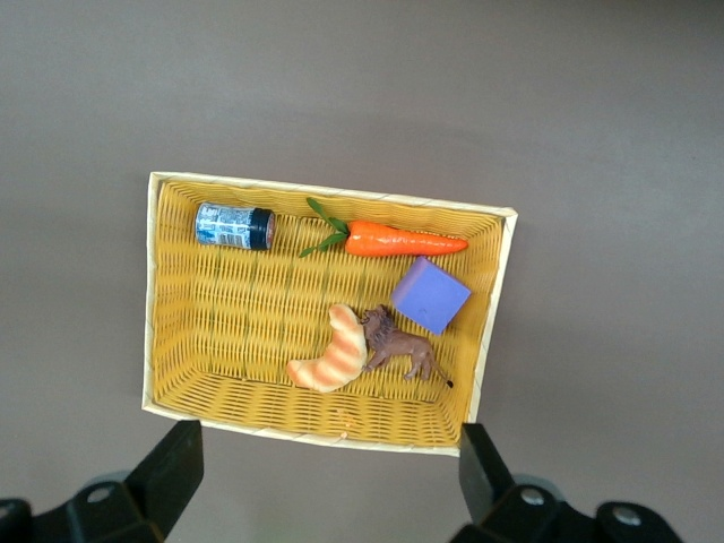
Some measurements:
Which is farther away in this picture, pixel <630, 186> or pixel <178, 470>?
pixel <630, 186>
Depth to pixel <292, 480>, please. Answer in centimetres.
59 centimeters
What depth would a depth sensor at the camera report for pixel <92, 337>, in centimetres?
56 centimeters
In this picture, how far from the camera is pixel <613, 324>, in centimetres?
54 centimeters
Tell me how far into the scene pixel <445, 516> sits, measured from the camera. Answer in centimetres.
59 centimeters
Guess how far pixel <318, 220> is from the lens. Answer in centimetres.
52 centimeters
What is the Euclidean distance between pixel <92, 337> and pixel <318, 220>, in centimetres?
33 centimeters
